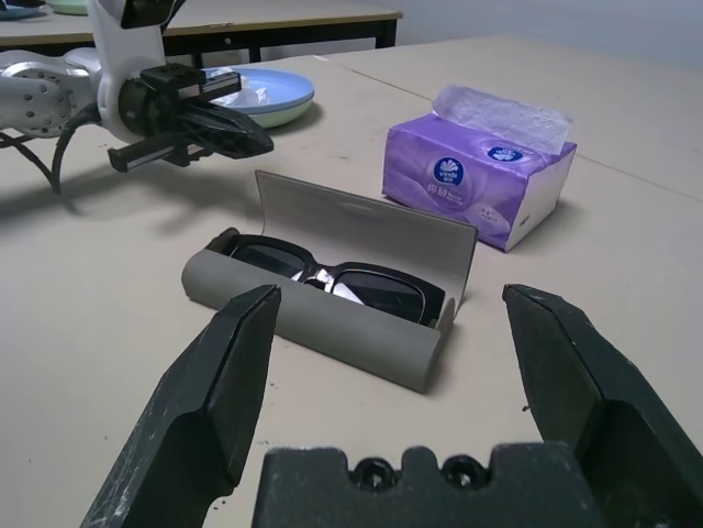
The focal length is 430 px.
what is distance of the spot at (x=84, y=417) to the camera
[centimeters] About 20.1 cm from the camera.
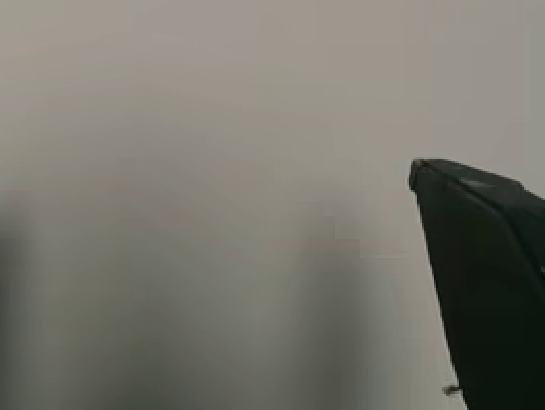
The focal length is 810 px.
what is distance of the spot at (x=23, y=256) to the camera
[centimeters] About 16.2 cm from the camera.
